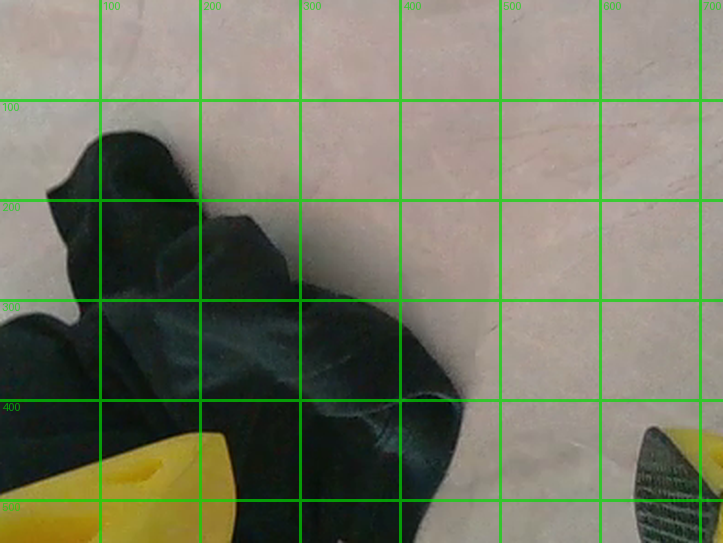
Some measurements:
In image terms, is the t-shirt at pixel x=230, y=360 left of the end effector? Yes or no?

yes

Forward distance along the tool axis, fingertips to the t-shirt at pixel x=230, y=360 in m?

I'd say 0.134 m.

